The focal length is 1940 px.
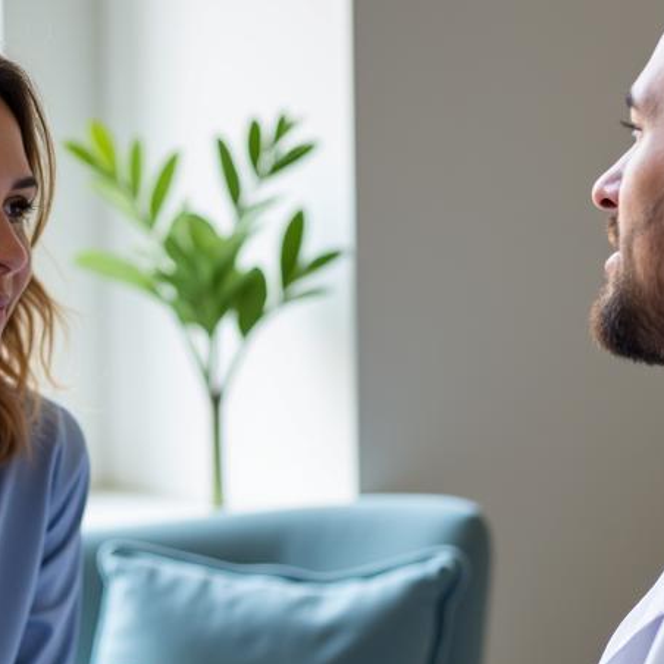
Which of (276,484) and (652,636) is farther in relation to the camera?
(276,484)

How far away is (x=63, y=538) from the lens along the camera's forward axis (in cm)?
201

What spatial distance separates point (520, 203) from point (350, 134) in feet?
1.07

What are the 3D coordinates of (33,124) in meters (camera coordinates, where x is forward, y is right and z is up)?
(1.99, -0.30, 0.21)

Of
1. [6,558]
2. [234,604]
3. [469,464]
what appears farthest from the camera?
[469,464]

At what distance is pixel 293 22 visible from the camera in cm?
300

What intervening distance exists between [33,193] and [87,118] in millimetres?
1437

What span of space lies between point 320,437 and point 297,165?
42cm

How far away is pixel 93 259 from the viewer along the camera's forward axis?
2.94m

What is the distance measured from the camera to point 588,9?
310 cm

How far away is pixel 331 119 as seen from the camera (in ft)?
9.59

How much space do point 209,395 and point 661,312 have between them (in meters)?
1.57

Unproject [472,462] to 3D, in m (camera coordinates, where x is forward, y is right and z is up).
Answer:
(3.02, 0.22, -0.20)

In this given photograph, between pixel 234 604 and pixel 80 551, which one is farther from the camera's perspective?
pixel 234 604

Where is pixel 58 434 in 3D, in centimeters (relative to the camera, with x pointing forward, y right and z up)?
(203, -29, -11)

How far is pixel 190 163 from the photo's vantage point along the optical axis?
319 cm

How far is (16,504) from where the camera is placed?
1.95 meters

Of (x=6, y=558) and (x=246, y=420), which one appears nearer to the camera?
(x=6, y=558)

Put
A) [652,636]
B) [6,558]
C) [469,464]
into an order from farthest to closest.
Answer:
[469,464], [6,558], [652,636]

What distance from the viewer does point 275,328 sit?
3.06m

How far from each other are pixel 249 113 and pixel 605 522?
2.87 feet

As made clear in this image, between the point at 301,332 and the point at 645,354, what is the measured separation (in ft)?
4.97

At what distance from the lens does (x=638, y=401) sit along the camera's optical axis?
3.18 metres
